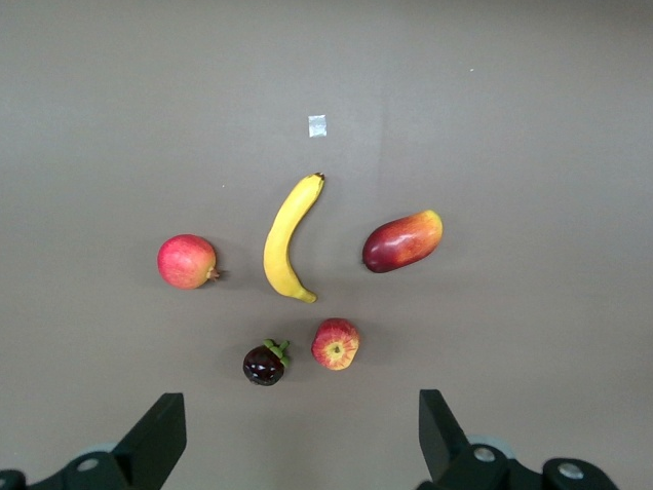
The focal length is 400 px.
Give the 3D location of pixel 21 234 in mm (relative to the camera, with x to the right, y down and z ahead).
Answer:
(-468, -16, 609)

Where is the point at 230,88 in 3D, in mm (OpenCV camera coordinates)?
(-137, -222, 568)

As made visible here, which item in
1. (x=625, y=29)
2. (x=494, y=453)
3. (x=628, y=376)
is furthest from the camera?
(x=628, y=376)

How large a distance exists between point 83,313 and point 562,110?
0.779 metres

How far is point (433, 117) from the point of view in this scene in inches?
22.25

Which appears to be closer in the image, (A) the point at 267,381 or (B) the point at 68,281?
(A) the point at 267,381

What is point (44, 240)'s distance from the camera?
0.609 metres

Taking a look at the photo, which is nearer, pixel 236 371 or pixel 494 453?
pixel 494 453

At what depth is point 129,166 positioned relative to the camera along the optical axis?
1.930 ft

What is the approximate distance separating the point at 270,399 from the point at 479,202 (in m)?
0.445

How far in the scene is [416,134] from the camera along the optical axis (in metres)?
0.569

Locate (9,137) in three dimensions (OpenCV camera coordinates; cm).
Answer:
(-46.6, -15.9, 58.7)

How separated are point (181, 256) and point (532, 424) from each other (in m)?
0.600

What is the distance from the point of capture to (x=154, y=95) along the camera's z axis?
57.2cm

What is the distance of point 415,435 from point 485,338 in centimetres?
19.4

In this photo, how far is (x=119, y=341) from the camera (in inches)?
24.80

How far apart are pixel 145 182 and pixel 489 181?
506 millimetres

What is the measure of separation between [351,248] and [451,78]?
0.911 ft

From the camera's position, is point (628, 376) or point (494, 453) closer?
point (494, 453)

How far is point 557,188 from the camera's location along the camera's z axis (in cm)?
57.4

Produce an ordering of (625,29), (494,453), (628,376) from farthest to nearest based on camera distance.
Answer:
(628,376)
(625,29)
(494,453)

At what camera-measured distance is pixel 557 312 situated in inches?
23.58

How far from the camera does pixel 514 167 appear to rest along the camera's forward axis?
1.875 feet
